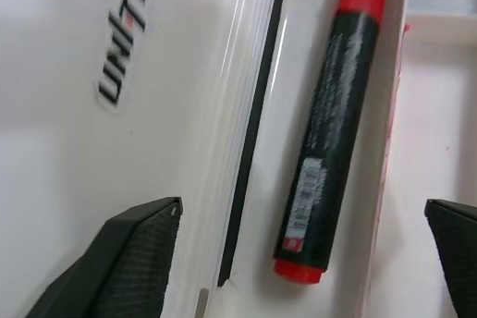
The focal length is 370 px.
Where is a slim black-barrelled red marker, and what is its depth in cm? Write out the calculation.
Location: (305, 242)
Edge pixels: (310, 112), (358, 123)
Apparent span = sqrt((358 - 310)^2 + (123 - 112)^2) = 49 px
Actual span: about 1.7 cm
Depth = focal length * actual span / apparent span = 370 * 1.7 / 49 = 12.8 cm
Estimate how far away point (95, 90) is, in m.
0.093
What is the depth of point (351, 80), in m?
0.127
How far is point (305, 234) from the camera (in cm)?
12.1
